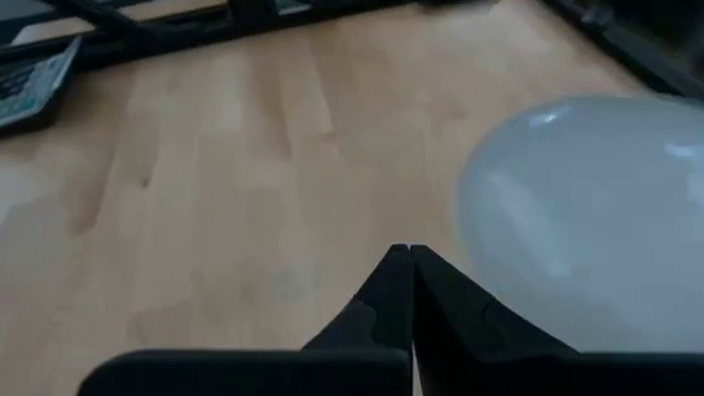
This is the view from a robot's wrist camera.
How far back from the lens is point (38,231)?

36.1 centimetres

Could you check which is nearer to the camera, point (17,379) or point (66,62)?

Point (17,379)

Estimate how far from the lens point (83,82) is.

51.5 centimetres

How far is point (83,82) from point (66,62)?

4.0 centimetres

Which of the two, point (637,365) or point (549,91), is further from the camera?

Point (549,91)

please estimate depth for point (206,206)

35.4 centimetres

